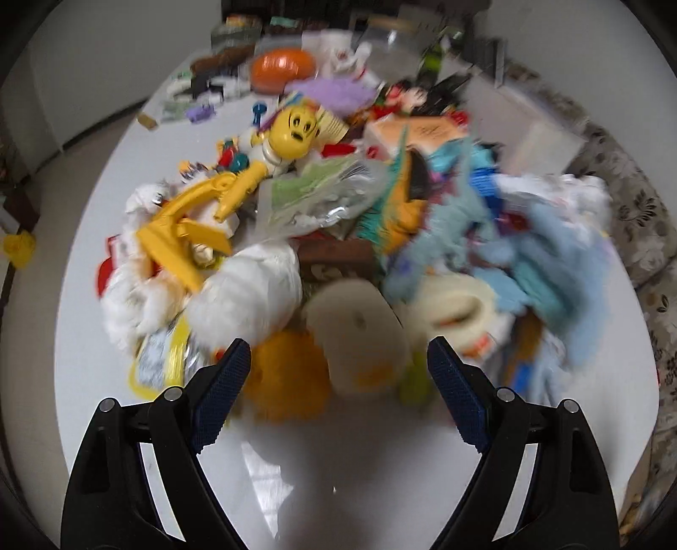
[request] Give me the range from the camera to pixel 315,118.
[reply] That's 16.9 cm.
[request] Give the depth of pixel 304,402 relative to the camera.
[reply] Somewhere near 12.6 cm.
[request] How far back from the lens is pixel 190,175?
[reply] Somewhere near 19.9 cm.
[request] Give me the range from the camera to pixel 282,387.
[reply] I'd say 12.3 cm.
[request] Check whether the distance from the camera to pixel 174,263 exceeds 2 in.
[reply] Yes.
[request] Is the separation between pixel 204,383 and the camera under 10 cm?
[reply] Yes.
